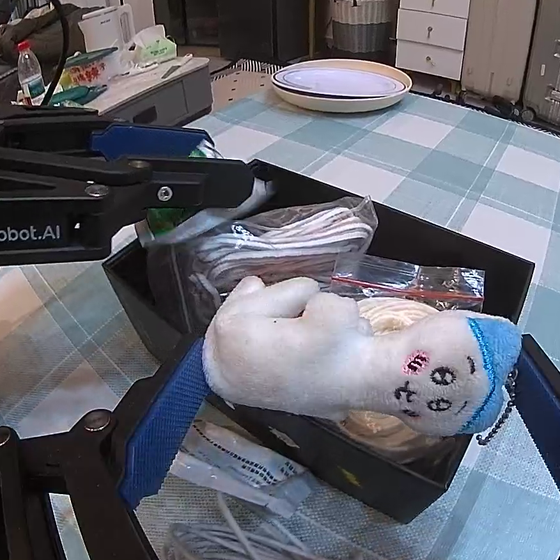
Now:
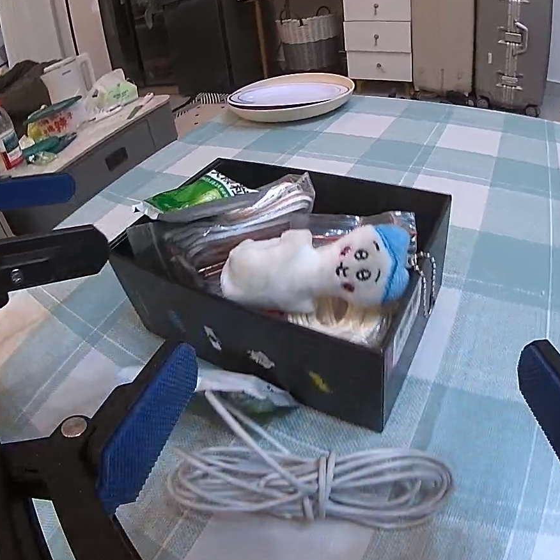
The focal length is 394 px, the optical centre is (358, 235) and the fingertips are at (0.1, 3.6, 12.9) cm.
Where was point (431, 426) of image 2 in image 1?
[463, 518]
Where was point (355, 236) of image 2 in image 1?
[436, 338]
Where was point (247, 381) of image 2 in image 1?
[262, 454]
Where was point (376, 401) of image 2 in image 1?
[418, 510]
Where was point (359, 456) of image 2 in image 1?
out of view
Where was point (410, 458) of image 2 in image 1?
out of view
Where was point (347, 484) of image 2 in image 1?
out of view
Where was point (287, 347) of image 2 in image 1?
[317, 441]
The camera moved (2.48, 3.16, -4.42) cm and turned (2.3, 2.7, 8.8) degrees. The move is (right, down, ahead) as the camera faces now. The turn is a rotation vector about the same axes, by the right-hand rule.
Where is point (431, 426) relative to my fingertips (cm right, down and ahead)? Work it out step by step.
In image 1: (463, 518)
Lens distortion: too large to triangulate
Estimated depth: about 18.7 cm
Right of the camera: about 3.8 cm
Down from the camera: about 10.0 cm
Offset = (right, down, depth) - fingertips = (3.8, 10.0, 18.7) - (0.1, 3.6, 12.9) = (3.7, 6.4, 5.8) cm
If I closed now, would that point be between the fingertips? no
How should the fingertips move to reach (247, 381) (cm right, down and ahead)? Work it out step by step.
In image 1: (262, 454)
Lens distortion: too large to triangulate
Estimated depth: about 17.9 cm
Right of the camera: about -5.5 cm
Down from the camera: about 7.2 cm
Offset = (right, down, depth) - fingertips = (-5.5, 7.2, 17.9) - (0.1, 3.6, 12.9) = (-5.6, 3.6, 5.0) cm
If I closed now, would that point be between the fingertips? no
